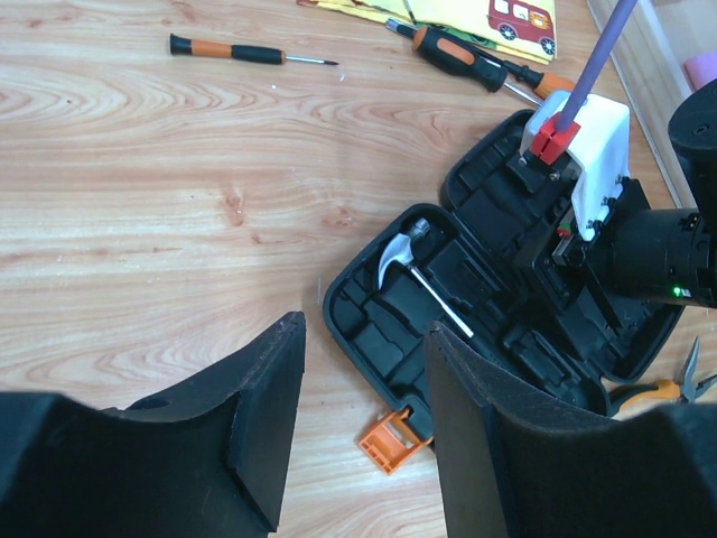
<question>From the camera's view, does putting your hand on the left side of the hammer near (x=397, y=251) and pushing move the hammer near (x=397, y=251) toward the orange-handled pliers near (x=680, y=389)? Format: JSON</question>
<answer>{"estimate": "yes"}</answer>
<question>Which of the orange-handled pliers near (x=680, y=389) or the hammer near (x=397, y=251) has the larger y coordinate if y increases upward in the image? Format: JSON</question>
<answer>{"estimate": "the hammer"}</answer>
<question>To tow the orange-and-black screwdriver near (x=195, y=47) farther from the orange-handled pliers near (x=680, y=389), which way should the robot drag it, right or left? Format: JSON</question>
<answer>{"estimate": "left"}</answer>
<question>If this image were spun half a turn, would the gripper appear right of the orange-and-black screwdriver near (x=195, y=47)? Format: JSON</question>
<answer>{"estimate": "no"}</answer>
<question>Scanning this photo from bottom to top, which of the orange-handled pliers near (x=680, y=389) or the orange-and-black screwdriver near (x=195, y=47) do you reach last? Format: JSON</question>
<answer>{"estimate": "the orange-and-black screwdriver"}</answer>
